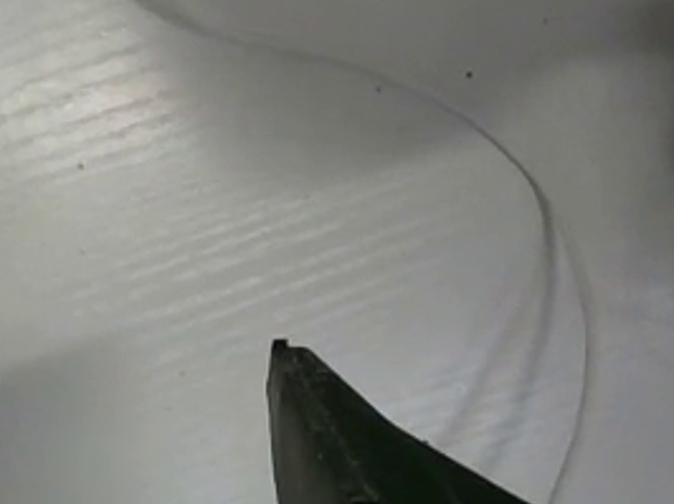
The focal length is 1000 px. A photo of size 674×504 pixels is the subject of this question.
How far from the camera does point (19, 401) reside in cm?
20.8

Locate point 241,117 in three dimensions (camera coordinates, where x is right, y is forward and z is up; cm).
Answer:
(-2.2, 22.4, 3.0)

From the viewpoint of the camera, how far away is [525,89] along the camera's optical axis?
25.3 cm

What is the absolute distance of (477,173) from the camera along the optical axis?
249 mm

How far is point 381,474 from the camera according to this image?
0.309 feet

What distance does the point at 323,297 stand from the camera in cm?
23.5

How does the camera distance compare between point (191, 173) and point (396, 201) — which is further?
point (396, 201)

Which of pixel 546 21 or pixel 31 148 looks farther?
pixel 546 21

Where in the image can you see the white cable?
(366,74)

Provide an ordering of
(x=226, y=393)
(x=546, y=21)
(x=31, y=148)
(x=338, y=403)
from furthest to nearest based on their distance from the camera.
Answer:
(x=546, y=21), (x=226, y=393), (x=31, y=148), (x=338, y=403)

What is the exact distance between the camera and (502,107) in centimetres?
25.1

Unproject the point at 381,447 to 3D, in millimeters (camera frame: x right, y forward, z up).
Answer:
(4, 102, -20)

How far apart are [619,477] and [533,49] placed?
4.41 inches

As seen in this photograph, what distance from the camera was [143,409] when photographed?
8.63 inches

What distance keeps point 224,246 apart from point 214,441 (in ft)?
0.147

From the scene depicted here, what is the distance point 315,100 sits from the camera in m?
0.231

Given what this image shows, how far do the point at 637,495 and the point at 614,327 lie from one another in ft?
0.147

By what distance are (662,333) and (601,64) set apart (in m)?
0.071
